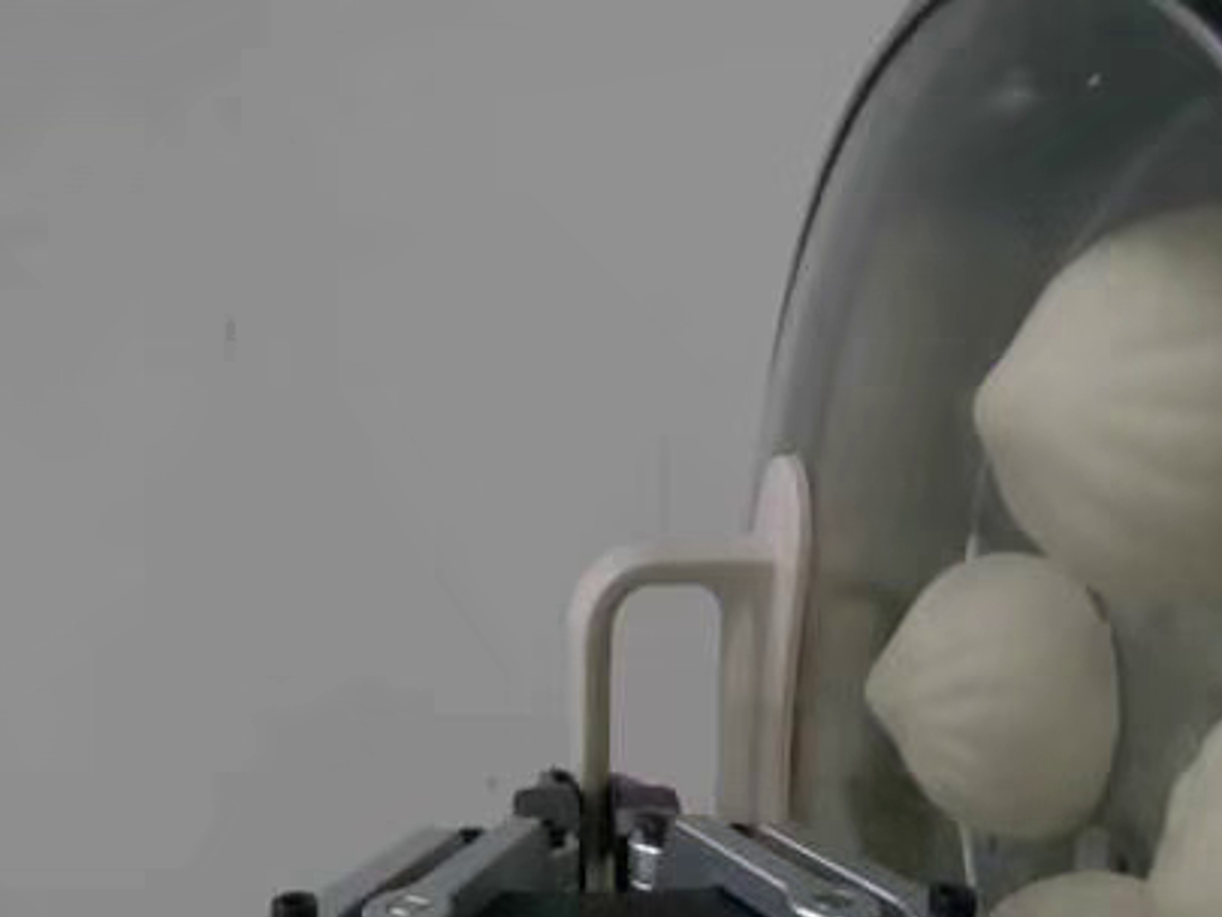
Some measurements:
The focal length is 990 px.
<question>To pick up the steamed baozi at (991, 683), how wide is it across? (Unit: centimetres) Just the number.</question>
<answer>6.6</answer>
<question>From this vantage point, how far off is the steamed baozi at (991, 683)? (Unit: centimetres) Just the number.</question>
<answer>25.1</answer>
